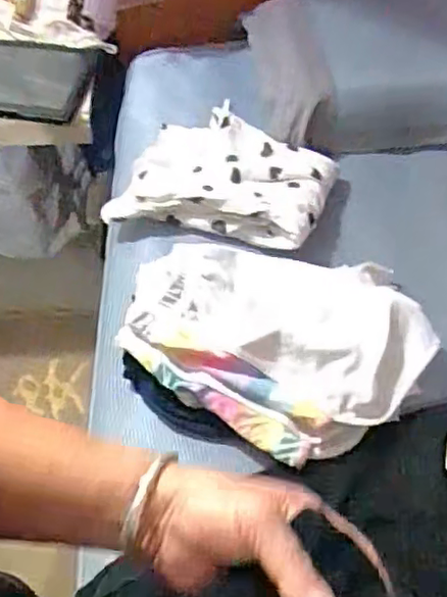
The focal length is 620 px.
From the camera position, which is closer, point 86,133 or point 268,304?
point 268,304

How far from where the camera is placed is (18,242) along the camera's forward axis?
4.662 feet

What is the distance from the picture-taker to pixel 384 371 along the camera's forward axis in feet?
2.245

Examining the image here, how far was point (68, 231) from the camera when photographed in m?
1.484

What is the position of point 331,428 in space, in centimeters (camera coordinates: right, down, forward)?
(11.5, 13.8, 68.0)

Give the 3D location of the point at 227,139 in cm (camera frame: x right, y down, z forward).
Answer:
(0.6, -24.7, 94.6)

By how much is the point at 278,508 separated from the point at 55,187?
1120mm

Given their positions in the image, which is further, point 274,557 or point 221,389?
point 221,389

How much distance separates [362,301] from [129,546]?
1.567 feet

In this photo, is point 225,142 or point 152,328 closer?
point 152,328

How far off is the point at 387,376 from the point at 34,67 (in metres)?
0.943

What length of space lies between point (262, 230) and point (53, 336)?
31.88 inches

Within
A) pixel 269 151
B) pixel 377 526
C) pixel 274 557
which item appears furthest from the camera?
pixel 269 151

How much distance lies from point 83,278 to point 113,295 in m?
0.533

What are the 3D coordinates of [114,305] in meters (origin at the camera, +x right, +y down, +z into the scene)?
(-0.172, 0.011, 0.974)

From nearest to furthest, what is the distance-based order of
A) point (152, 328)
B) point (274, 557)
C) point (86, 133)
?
point (274, 557) < point (152, 328) < point (86, 133)

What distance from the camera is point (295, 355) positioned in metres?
0.709

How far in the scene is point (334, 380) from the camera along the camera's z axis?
27.70 inches

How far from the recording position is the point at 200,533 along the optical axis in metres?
0.326

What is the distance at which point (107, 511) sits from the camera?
33.6cm

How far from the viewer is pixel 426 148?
99.4 cm

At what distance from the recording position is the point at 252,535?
0.315 metres

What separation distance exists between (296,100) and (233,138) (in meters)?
0.146
